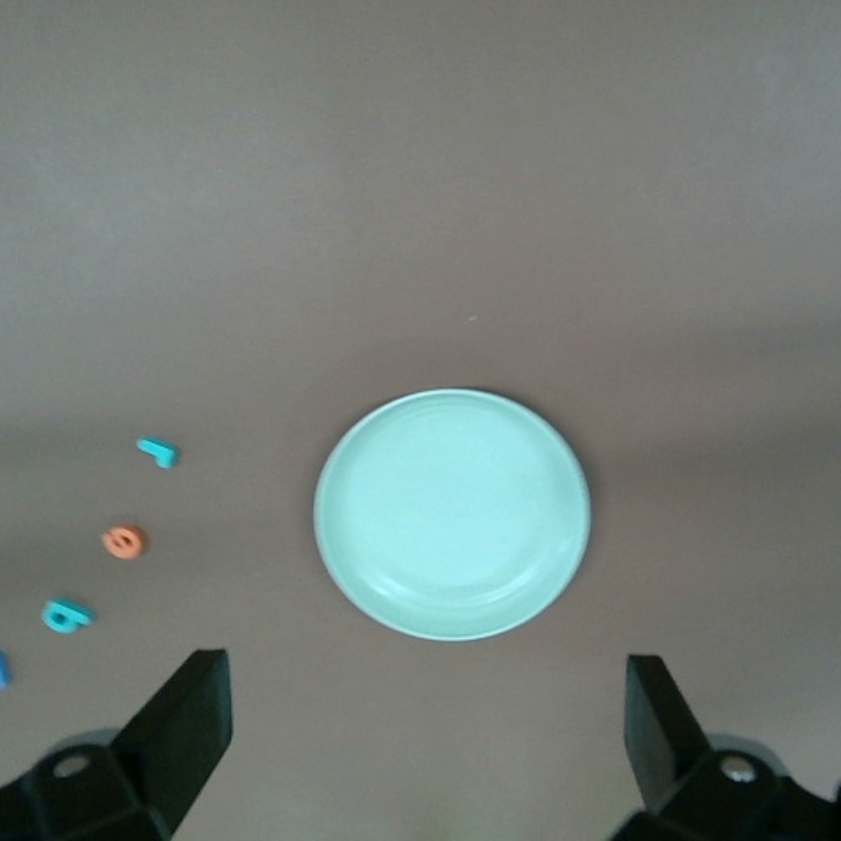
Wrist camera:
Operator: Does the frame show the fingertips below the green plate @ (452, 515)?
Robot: yes
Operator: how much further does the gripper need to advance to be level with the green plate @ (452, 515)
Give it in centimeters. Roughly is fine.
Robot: 35 centimeters
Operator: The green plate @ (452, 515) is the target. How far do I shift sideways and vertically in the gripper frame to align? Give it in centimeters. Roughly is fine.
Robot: 1 centimeter left and 5 centimeters down
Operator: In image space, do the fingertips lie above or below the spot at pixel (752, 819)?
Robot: above
